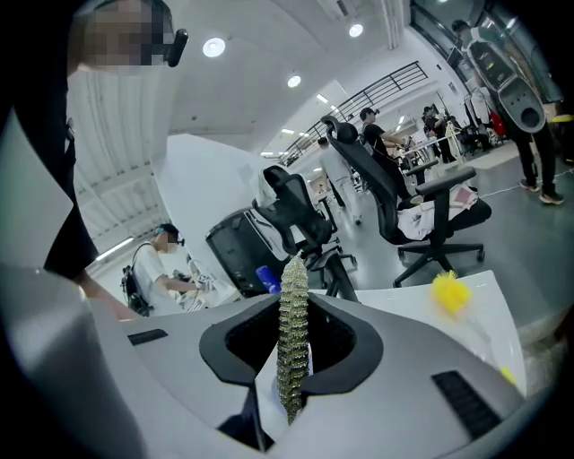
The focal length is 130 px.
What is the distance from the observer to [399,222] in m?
0.53

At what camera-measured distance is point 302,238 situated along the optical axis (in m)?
1.16

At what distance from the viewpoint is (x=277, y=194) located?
3.513 feet

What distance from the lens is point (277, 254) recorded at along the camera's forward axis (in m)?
1.63

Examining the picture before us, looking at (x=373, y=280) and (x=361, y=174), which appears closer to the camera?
(x=361, y=174)

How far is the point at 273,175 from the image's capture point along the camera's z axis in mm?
1042

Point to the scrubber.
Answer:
[450, 293]

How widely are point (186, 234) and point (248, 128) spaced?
599.1cm

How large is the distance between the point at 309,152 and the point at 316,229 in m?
5.47

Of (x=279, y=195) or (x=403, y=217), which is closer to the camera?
(x=403, y=217)

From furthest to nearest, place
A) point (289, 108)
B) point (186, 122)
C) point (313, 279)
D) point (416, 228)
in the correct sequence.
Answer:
point (289, 108) → point (186, 122) → point (313, 279) → point (416, 228)

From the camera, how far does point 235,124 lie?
14.741ft

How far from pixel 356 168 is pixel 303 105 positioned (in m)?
6.31

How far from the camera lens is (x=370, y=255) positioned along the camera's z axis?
128.1 cm

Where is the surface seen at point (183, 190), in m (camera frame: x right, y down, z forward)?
(-1.508, -0.520, 1.514)

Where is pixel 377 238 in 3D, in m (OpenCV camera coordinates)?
(0.993, 0.124, 1.471)

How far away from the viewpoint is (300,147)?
5.64 m

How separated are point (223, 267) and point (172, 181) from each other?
4.518 ft
